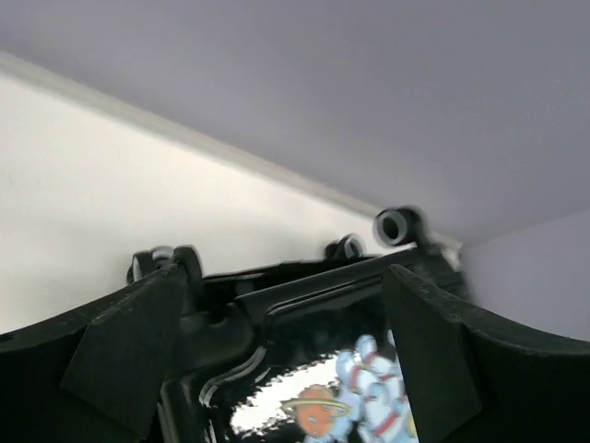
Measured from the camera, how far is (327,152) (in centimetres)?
61.6

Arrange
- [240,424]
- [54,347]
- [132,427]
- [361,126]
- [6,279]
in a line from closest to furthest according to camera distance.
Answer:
[54,347], [132,427], [240,424], [6,279], [361,126]

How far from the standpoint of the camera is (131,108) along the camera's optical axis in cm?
52.1

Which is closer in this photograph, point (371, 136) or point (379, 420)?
point (379, 420)

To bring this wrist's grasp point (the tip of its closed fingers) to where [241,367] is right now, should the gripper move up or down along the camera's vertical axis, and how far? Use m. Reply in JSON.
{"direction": "down", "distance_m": 0.093}

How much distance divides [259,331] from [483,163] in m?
0.529

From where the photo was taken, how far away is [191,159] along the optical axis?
56.0cm

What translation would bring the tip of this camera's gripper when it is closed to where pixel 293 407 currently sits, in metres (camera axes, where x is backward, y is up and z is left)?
(-0.136, -0.127, -0.003)

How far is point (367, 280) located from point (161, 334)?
0.282 m

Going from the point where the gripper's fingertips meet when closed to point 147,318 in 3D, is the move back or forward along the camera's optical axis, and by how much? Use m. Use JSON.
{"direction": "back", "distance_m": 0.039}

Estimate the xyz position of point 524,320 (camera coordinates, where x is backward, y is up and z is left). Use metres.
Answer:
(-0.812, -0.214, -0.515)

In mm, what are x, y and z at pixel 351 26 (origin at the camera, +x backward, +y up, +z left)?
(-408, 228, -62)

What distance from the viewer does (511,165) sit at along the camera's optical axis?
2.077 feet

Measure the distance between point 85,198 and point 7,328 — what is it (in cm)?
16.4

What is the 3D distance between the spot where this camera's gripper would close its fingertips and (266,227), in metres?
0.454

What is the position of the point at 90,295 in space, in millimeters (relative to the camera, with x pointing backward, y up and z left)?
(-410, -79, 237)

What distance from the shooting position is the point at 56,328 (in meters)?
0.080

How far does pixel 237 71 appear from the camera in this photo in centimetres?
46.6

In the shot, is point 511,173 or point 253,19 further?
point 511,173

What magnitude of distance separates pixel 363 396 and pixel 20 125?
49.5 cm

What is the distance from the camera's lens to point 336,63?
1.486 ft

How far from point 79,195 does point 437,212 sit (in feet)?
2.215

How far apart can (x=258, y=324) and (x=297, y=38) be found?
328mm

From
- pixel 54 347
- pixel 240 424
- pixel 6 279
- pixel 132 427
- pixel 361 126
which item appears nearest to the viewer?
pixel 54 347

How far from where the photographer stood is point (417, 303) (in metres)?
0.106

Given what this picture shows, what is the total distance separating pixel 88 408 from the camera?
0.080 meters
